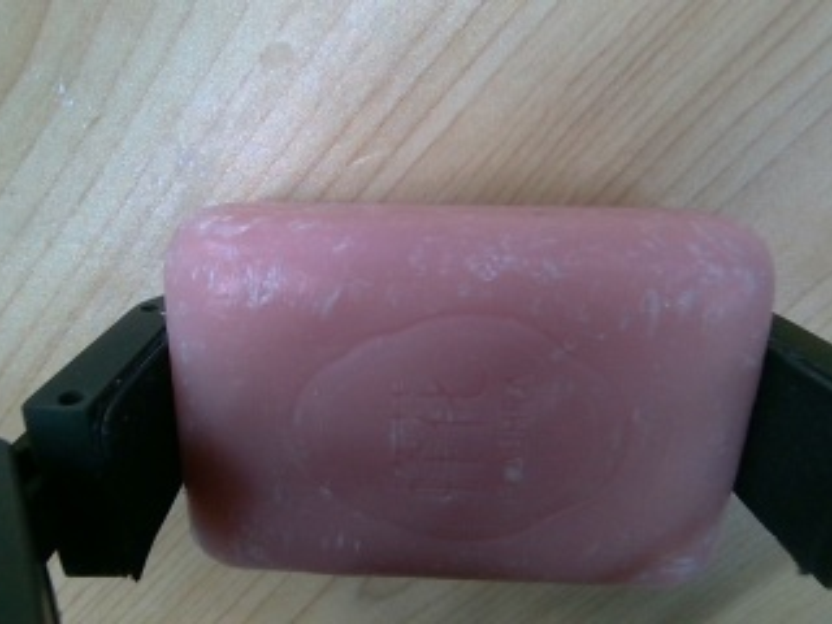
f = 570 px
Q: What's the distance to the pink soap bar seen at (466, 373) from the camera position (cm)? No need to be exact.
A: That's 6 centimeters.
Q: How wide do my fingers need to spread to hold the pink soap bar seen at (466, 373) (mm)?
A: 45 millimeters, roughly.
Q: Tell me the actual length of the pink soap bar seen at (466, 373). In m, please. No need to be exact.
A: close to 0.07 meters
